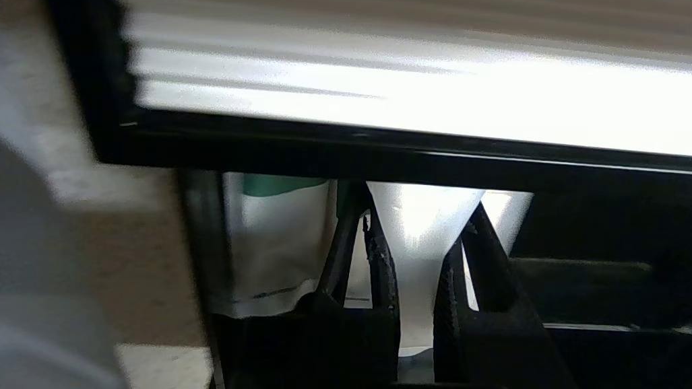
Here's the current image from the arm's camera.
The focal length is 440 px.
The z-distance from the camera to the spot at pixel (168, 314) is 8 in.
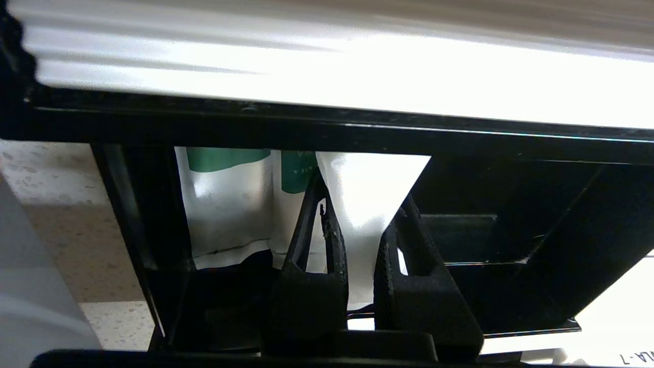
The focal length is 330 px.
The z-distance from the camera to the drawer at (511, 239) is 8 in.
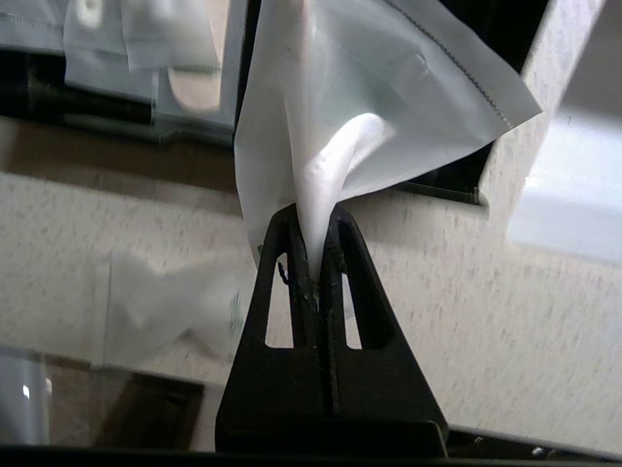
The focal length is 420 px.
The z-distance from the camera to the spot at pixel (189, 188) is 9 in.
